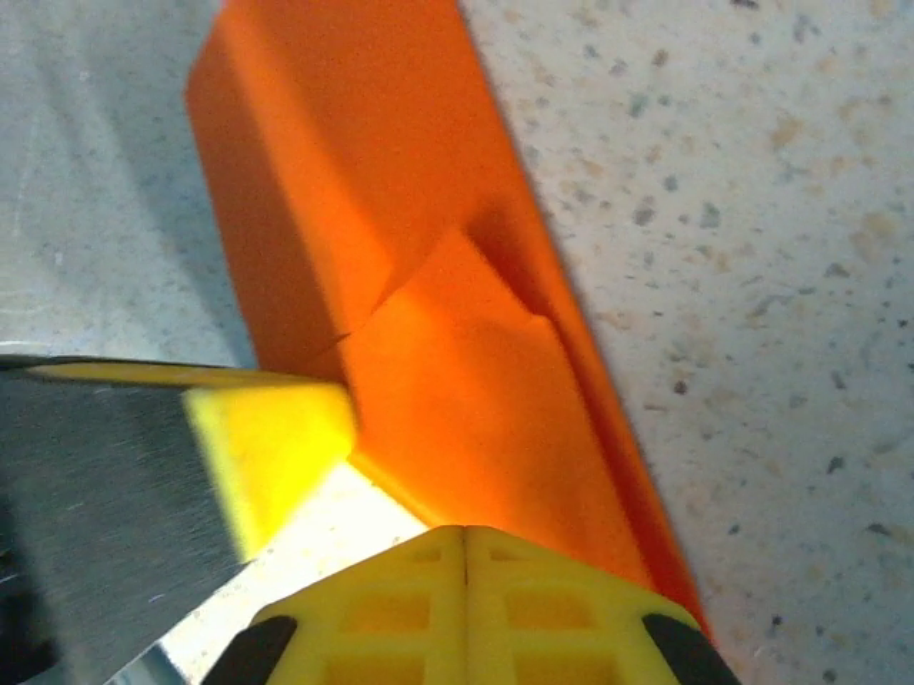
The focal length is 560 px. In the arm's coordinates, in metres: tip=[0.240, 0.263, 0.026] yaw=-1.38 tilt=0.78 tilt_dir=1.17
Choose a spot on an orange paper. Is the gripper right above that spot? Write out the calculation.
Orange paper: pixel (394, 267)
Where the gripper would land: (509, 533)
Offset right in the image ~ -0.031 m
Offset up in the image ~ 0.051 m
Image right, in the arm's axes = (cos(yaw), sin(yaw)) = (cos(-1.38), sin(-1.38)) = (0.190, -0.982)
Image up, in the arm's axes = (-sin(yaw), cos(yaw)) = (0.982, 0.190)
Move = offset right * image right + offset up * image up = -0.031 * (0.190, -0.982) + 0.051 * (0.982, 0.190) = (0.044, 0.040) m
Goal = tip + move = (0.240, 0.263) + (0.044, 0.040) = (0.284, 0.303) m
Length of the move = sqrt(0.044**2 + 0.040**2) = 0.059 m
Lined up (within 0.02 m)? 0.059 >= 0.02, so no
